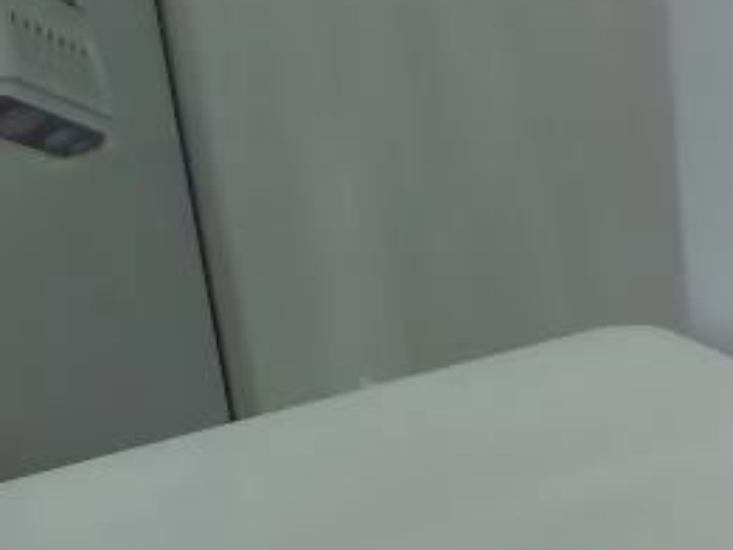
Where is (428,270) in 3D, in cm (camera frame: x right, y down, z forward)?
(6.2, -0.4, 171.3)

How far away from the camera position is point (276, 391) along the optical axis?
228.4cm

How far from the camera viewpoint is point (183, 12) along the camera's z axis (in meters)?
2.241

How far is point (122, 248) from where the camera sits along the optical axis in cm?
241.7

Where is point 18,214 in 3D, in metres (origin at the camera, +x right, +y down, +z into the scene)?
(-0.485, -0.084, 2.356)

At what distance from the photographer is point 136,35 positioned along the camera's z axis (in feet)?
7.655

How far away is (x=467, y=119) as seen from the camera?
61.02 inches

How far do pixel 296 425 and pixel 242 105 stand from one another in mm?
1323

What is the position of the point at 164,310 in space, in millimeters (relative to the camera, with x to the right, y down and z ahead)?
(-294, 51, 2463)

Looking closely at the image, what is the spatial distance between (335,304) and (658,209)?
0.757 m

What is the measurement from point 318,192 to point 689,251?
1.076 metres

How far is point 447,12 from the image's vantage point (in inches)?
60.47

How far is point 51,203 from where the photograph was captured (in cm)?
236.5

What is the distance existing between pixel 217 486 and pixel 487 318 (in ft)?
2.821

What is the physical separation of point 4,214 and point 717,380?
166.6 cm

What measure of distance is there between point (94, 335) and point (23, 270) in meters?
0.142

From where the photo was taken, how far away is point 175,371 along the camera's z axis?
8.188 ft

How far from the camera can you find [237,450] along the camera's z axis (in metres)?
0.812
